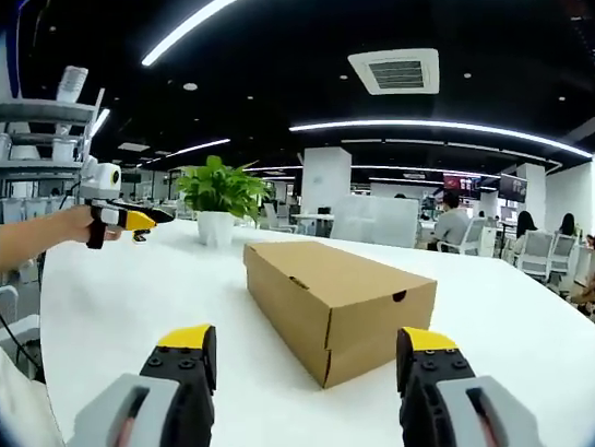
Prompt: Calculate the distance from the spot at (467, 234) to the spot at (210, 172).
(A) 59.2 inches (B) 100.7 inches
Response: B

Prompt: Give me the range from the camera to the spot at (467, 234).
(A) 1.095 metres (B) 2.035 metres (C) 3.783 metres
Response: B

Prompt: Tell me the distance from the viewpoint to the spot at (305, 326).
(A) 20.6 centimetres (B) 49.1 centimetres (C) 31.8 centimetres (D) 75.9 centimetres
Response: A

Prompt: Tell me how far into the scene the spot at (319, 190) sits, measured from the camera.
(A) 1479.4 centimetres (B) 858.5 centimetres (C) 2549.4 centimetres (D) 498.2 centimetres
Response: D

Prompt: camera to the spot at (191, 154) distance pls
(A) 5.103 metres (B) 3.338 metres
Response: A

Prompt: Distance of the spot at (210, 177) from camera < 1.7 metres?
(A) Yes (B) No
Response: A

